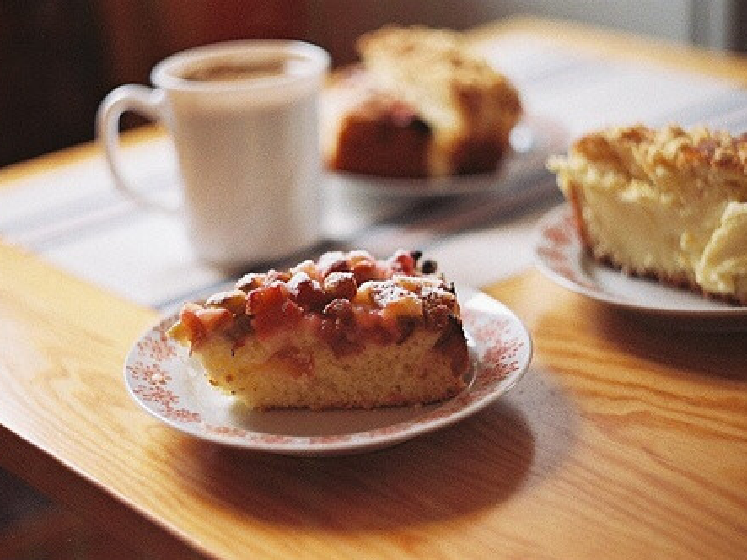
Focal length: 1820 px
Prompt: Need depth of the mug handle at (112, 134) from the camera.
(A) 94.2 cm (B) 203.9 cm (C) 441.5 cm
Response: A

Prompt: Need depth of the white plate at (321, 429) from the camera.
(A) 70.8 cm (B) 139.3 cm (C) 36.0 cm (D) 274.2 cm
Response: A

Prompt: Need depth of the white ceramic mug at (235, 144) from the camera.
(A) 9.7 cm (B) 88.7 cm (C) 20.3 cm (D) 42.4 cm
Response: B

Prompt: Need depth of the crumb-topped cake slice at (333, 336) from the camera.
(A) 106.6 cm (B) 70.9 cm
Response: B

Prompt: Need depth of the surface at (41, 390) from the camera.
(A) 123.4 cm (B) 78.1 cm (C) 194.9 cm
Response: B

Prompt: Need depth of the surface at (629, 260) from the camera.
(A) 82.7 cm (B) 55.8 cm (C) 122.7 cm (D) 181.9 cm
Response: A

